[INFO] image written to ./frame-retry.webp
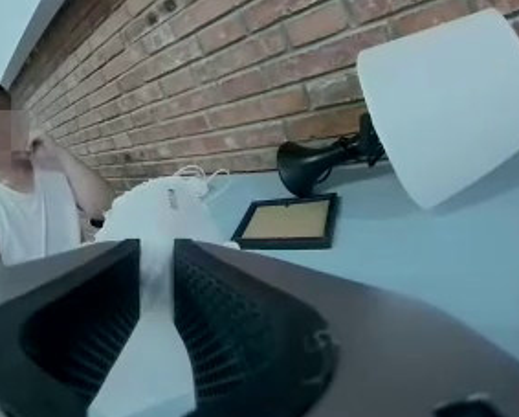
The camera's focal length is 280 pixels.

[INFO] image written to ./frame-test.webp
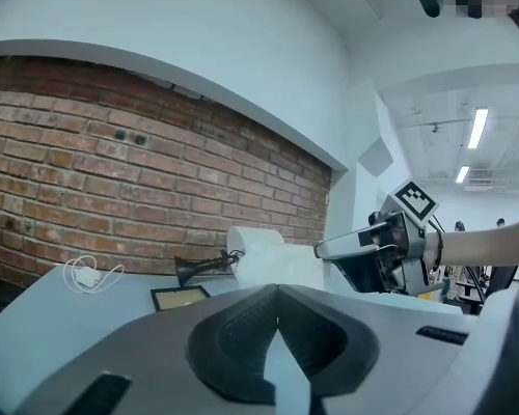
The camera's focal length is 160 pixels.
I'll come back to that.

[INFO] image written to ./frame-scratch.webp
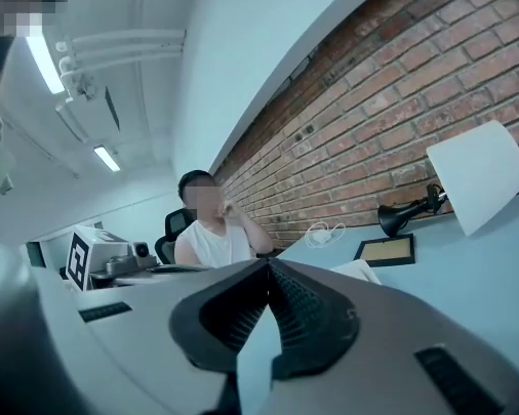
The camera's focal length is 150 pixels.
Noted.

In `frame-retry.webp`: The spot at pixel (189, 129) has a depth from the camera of 67.4 cm.
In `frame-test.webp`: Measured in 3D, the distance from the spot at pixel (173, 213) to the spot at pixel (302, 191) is 64.3 cm.
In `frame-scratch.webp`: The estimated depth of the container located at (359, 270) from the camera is 25.2 cm.
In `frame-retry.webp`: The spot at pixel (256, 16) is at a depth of 43.1 cm.
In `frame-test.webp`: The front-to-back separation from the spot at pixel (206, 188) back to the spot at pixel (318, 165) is 36.3 cm.
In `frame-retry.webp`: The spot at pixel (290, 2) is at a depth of 39.7 cm.
